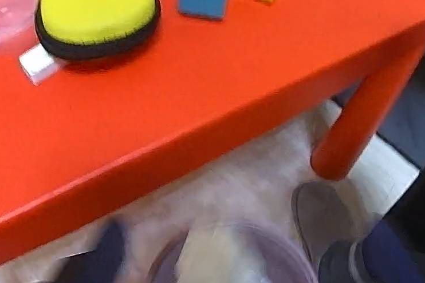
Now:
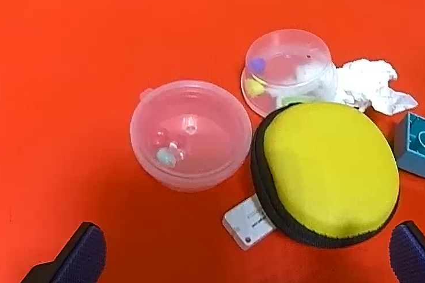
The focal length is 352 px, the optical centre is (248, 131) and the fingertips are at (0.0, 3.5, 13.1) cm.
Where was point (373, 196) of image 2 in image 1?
[122, 8]
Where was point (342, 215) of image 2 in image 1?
[94, 26]
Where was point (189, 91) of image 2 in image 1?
out of view
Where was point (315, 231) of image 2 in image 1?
[73, 42]
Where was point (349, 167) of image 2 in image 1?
out of view
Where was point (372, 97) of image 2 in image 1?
out of view
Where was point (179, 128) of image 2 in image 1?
out of view
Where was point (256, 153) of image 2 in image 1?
[38, 6]
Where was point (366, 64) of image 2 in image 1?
out of view
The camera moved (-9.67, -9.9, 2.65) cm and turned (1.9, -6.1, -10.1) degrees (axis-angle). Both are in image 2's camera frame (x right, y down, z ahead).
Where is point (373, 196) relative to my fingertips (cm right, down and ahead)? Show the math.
Same point in image 1: (122, 8)
Lens distortion: too large to triangulate
Depth by eye ≈ 15.5 cm
Right of the camera ≈ 5.8 cm
Down from the camera ≈ 3.1 cm
Offset = (right, down, depth) − fingertips = (5.8, 3.1, 15.5) − (0.0, 3.5, 13.1) = (5.8, -0.4, 2.4) cm
Between the fingers? no
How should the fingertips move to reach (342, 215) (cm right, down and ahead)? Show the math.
Same point in image 1: (94, 26)
Lens distortion: too large to triangulate
Depth by eye ≈ 14.7 cm
Right of the camera ≈ 4.1 cm
Down from the camera ≈ 3.7 cm
Offset = (right, down, depth) − fingertips = (4.1, 3.7, 14.7) − (0.0, 3.5, 13.1) = (4.1, 0.2, 1.6) cm
Between the fingers? maybe
